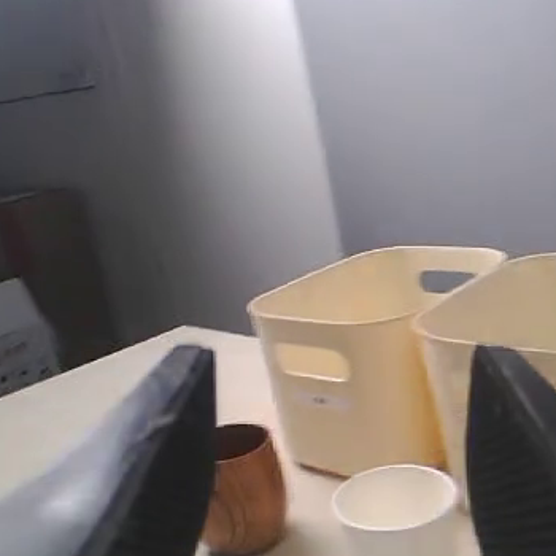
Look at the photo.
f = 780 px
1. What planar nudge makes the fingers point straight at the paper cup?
3.0 cm to the right; 25.2 cm down
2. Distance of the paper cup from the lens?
around 43.0 cm
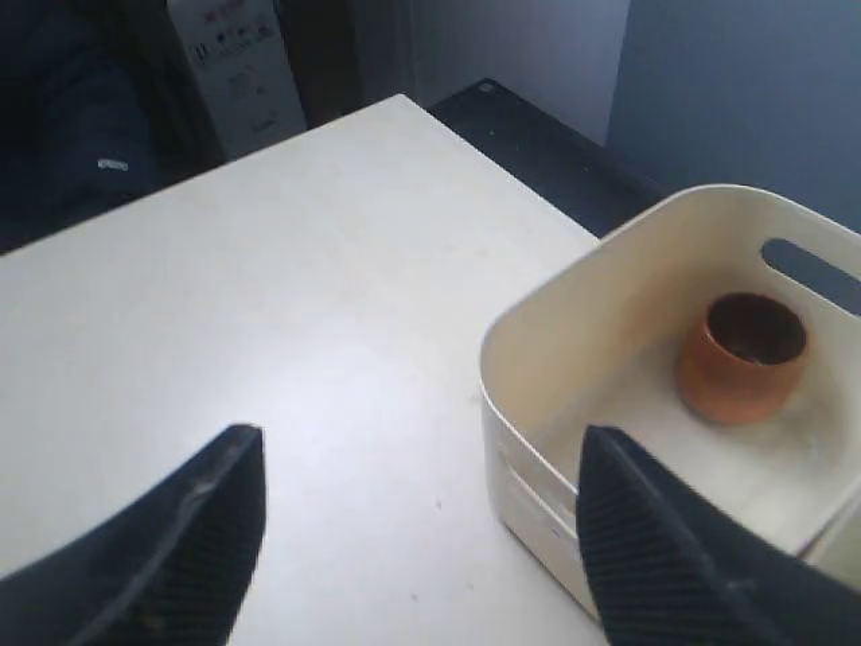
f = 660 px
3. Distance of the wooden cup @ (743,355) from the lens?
around 44.4 cm
